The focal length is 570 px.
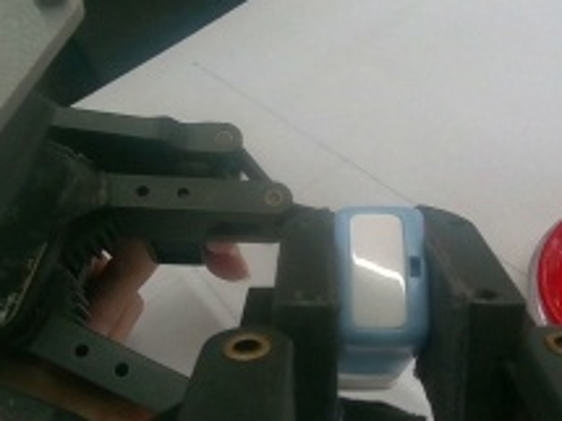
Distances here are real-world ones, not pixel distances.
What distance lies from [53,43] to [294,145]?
22.4 centimetres

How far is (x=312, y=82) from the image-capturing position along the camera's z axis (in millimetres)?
357

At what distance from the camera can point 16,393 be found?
4.86 inches

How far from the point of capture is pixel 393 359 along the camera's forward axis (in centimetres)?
9.0

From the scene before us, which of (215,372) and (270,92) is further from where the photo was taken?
(270,92)

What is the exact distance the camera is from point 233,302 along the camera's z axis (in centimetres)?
25.0

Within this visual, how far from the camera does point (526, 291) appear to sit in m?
0.198

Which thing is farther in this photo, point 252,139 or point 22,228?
point 252,139

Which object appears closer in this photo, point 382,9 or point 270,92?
point 270,92

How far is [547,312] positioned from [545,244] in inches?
1.05

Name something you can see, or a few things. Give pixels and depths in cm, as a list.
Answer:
- blue-white stamp (372, 286): 8.8 cm

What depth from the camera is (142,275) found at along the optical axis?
0.179 metres

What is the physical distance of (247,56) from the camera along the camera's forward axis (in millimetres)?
413

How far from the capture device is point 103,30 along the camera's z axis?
1081 millimetres

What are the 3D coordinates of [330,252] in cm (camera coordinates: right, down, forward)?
(0.8, 0.7, 8.9)

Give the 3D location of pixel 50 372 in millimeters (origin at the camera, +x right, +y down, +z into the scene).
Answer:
(-51, 36, 128)

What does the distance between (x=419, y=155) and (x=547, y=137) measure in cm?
5.8

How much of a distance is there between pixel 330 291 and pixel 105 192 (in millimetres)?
82
